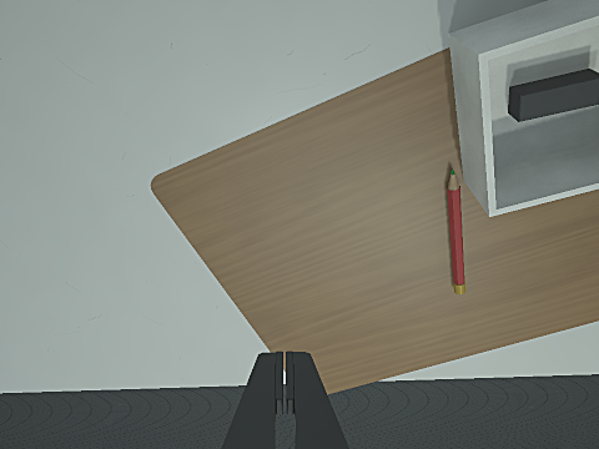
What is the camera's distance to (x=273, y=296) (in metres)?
0.43

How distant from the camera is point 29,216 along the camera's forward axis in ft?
1.21

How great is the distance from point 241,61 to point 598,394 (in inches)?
75.32

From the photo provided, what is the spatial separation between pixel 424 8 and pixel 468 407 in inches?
66.98

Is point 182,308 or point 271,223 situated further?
point 182,308

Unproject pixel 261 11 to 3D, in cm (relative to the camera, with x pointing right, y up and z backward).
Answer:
(-2.5, 13.9, -28.5)

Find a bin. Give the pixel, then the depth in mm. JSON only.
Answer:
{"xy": [575, 136], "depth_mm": 344}

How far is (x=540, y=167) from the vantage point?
13.43 inches

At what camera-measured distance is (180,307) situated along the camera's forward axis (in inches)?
17.32

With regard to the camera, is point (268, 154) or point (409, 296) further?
point (409, 296)

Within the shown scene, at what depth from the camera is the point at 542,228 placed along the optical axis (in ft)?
1.31

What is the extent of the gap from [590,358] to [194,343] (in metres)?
0.45

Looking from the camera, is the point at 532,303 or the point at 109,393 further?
the point at 109,393

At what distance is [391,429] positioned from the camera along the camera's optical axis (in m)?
1.74

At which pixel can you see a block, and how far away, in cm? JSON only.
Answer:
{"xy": [555, 95], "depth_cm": 30.4}

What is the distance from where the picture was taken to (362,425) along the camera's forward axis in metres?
1.72

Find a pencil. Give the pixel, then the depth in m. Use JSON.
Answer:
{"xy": [456, 233], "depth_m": 0.386}

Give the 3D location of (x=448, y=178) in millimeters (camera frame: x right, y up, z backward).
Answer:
(123, 38, -365)

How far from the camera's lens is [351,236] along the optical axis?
1.297 ft

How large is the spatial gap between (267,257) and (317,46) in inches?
7.52
